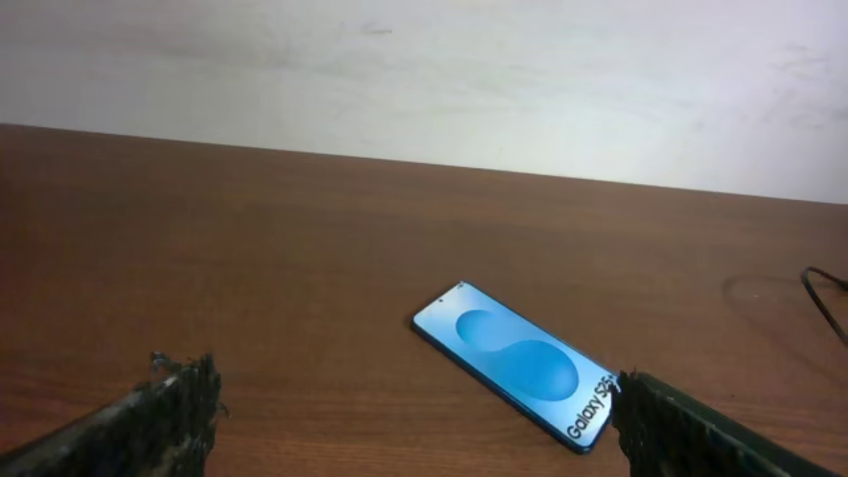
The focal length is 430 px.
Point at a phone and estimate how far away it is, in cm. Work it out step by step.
Pixel: (531, 369)
Opposite edges: (430, 304), (606, 421)
Size in pixels = sqrt((606 - 430)^2 + (421 - 304)^2) = 211 px
Actual size: about 15.6 cm
Depth = focal length * actual size / size in pixels = 430 * 15.6 / 211 = 31.8 cm
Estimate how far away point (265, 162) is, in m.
0.574
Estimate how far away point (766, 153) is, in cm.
61.8
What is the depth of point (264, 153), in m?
0.597
